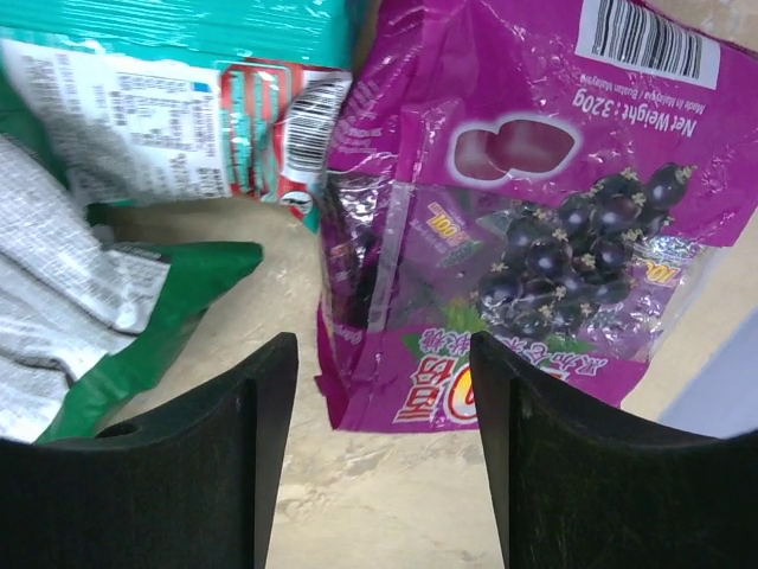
Question: Measured only along the gripper's pointing direction, how far away from the fingertips is the purple pack located at <543, 165>? Use centimeters.
Answer: 3.9 cm

Question: Measured only along the gripper's pointing direction, how far away from the fingertips is the packet located at <193, 100>? Use centimeters.
Answer: 4.3 cm

Question: Does the extended centerline of the gripper come within 3 cm of the packet located at <193, 100>?
Answer: no

Question: gripper to the purple pack located at <543, 165>: go left or go right?
Answer: right

